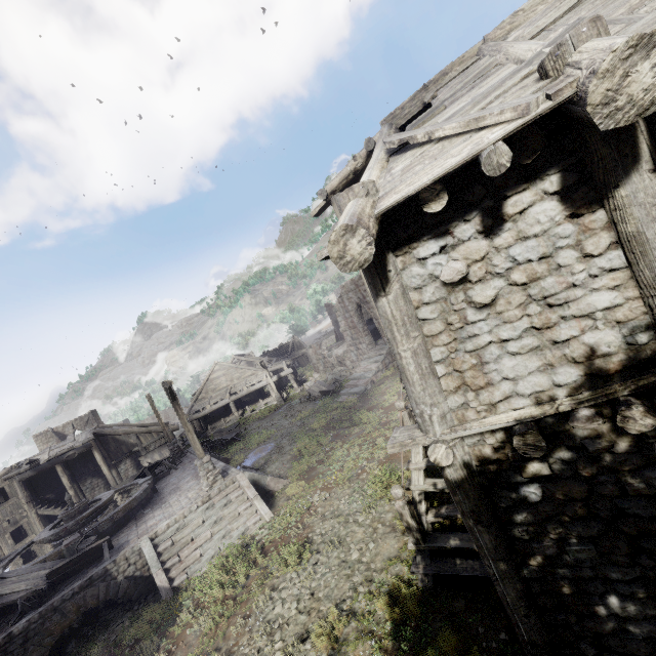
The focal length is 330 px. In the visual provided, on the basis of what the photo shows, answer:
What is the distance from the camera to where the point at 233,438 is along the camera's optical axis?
2597 centimetres

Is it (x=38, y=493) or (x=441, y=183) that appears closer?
(x=441, y=183)

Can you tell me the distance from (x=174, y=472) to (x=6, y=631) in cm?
955

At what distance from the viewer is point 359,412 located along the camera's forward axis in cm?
1977

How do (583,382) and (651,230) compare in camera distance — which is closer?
(651,230)

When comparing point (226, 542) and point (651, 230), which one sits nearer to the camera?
point (651, 230)

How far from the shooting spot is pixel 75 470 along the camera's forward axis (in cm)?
2575

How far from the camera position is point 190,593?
32.3 ft

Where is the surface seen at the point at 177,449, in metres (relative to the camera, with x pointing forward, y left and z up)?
(21.81, 9.99, -8.08)

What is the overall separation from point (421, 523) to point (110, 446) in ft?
94.6

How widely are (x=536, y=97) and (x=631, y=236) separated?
156 centimetres

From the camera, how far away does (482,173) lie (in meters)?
3.63

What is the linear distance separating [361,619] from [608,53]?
9085 mm

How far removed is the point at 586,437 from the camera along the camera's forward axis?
3.61 m

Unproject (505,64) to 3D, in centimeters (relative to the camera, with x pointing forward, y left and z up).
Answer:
(510, -276, 410)

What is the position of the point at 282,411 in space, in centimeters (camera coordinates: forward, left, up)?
(2864, 398, -729)

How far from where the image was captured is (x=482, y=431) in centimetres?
399

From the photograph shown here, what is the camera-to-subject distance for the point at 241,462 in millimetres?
20031

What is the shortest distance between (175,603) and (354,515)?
19.6 feet

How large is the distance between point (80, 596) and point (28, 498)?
59.4 feet

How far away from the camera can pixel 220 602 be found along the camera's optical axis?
29.1 feet

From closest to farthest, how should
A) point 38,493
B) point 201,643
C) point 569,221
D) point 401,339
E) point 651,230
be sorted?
point 651,230 → point 569,221 → point 401,339 → point 201,643 → point 38,493

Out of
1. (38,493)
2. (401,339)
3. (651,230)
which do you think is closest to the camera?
(651,230)
